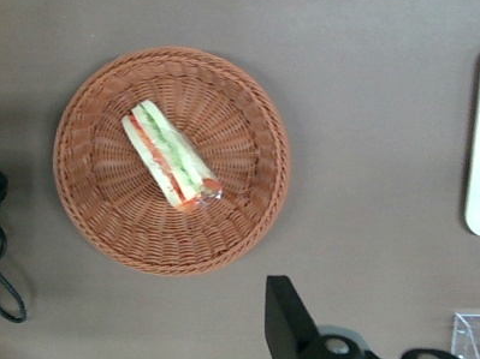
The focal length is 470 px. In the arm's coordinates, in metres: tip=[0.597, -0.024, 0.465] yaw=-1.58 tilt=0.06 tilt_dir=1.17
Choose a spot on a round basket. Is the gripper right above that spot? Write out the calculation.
Round basket: pixel (213, 102)
Going straight down, the gripper lands at: (201, 116)
Offset right in the image ≈ 0.016 m
Offset up in the image ≈ 0.018 m
Image right, in the arm's axes = (cos(yaw), sin(yaw)) = (cos(-1.58), sin(-1.58)) = (-0.009, -1.000)
Image up, in the arm's axes = (-sin(yaw), cos(yaw)) = (1.000, -0.009)
Move = offset right · image right + offset up · image up = 0.016 · (-0.009, -1.000) + 0.018 · (1.000, -0.009) = (0.018, -0.016) m
New position = tip + move = (0.597, -0.024) + (0.018, -0.016) = (0.615, -0.040) m
Distance to move = √(0.018² + (-0.016)²) = 0.024 m
Lined up (within 0.02 m)? 0.024 ≥ 0.02, so no
